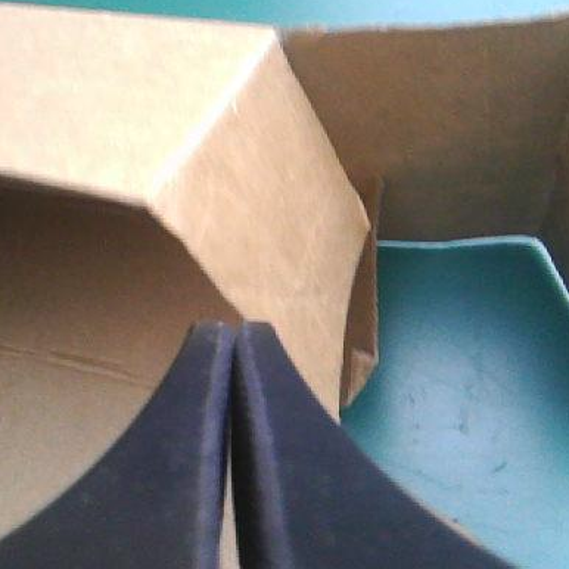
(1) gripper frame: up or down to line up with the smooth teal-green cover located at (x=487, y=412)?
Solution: Down
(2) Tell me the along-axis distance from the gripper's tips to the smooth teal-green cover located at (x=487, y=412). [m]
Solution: Approx. 0.182 meters
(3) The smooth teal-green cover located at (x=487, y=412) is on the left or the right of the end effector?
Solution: Right
